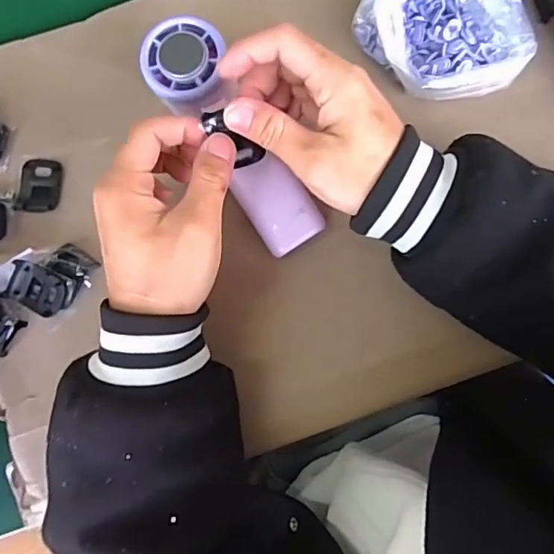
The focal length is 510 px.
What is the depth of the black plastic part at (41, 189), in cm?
37.1
